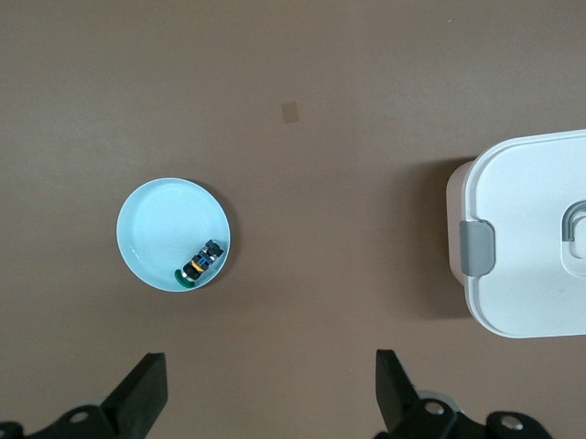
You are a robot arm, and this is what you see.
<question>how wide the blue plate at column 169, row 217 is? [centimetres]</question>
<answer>18.2 cm</answer>
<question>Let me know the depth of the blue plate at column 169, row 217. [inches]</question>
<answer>22.6 in</answer>
